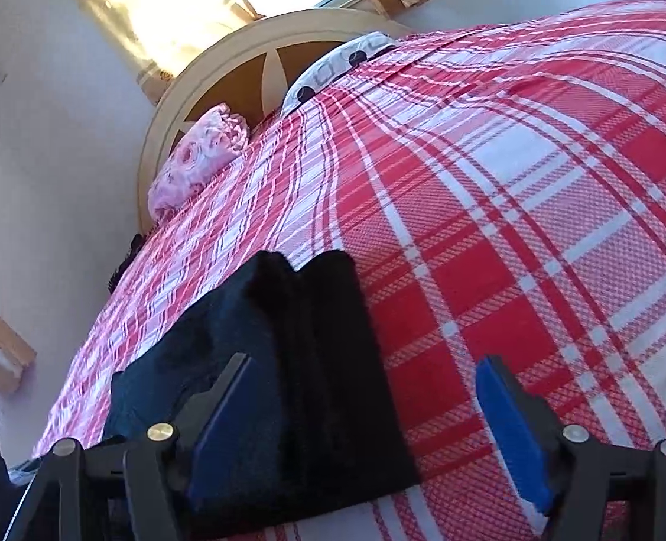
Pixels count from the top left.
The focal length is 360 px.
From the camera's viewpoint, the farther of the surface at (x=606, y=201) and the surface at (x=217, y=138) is the surface at (x=217, y=138).
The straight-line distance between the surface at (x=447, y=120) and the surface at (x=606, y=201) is 0.20 metres.
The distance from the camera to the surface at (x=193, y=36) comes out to 1.57 metres.
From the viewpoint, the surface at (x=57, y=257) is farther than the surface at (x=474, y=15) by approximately 0.28 metres.
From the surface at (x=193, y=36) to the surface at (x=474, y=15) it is 1.56 metres.
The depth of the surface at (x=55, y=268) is 1.78 metres.
